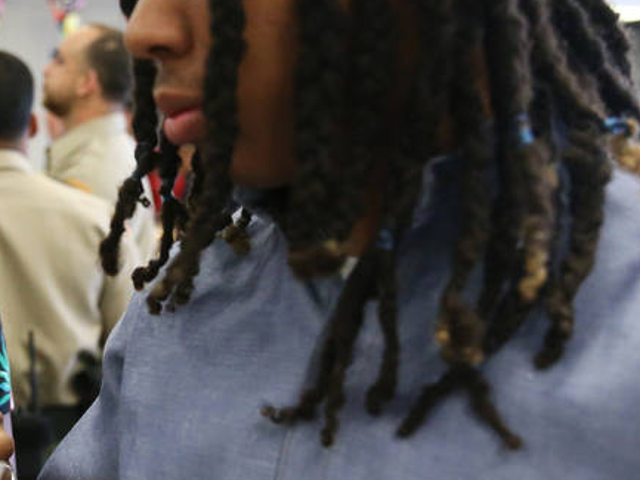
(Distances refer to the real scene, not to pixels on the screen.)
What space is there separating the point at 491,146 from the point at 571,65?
0.53 ft

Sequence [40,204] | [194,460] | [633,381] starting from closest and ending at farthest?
[633,381] → [194,460] → [40,204]

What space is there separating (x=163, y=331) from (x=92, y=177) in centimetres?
234

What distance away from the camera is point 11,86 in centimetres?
268

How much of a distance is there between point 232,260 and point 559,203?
0.31 meters

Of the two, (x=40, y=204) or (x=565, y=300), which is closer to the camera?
(x=565, y=300)

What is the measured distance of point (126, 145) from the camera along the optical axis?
3.38 m

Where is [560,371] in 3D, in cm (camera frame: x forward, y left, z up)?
(80, -16, -9)

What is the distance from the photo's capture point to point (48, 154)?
11.4 feet

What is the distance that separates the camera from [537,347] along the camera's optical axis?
0.82 meters

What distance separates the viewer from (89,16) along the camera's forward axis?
25.1 feet

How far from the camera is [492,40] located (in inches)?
32.5

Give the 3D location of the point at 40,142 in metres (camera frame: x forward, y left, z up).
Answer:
(7.74, 2.01, 0.71)

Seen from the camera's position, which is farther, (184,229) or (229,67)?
(184,229)

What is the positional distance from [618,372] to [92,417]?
52cm

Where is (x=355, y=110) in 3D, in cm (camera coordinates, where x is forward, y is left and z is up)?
(83, -2, 10)

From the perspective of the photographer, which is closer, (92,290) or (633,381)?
(633,381)

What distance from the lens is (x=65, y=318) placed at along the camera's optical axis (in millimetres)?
2593

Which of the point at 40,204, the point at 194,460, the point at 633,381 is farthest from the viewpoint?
the point at 40,204

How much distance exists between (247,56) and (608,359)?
334 mm

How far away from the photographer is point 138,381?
39.3 inches

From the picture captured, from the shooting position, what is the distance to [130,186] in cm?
112

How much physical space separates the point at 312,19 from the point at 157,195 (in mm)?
431
